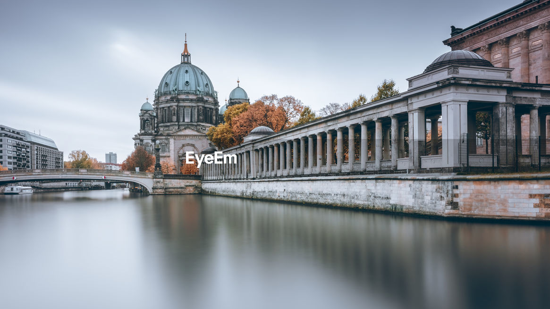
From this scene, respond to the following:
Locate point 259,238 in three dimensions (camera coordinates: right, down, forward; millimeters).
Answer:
(-603, 3247, 15951)

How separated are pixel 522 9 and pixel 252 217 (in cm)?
2677

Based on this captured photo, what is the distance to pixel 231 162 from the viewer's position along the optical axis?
64.2 metres

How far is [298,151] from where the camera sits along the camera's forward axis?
4997 centimetres

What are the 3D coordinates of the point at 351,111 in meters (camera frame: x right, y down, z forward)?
(5.59, -3.18, 30.65)

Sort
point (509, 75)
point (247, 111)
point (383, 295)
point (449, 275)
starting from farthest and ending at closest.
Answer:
point (247, 111) → point (509, 75) → point (449, 275) → point (383, 295)

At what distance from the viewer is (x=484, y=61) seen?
76.3ft

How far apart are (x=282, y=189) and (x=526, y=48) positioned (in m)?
23.5

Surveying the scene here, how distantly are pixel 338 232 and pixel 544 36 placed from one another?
25.9 metres

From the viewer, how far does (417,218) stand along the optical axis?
2054 centimetres

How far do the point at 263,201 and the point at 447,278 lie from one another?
34907mm

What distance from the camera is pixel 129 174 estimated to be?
240ft

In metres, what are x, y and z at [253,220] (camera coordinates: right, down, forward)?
(-1.24, 3.72, 23.54)

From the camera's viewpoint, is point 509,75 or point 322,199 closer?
point 509,75

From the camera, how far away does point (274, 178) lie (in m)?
44.0

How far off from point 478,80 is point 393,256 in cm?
1350

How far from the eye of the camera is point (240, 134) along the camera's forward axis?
64.7 meters

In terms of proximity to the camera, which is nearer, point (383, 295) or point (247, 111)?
point (383, 295)

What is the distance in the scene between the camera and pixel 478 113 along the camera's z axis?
3377 cm

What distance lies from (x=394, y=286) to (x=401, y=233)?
25.2 ft

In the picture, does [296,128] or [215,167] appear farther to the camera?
[215,167]

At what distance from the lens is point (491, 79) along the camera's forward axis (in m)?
21.6

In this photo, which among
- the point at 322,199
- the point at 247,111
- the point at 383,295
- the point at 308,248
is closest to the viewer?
the point at 383,295
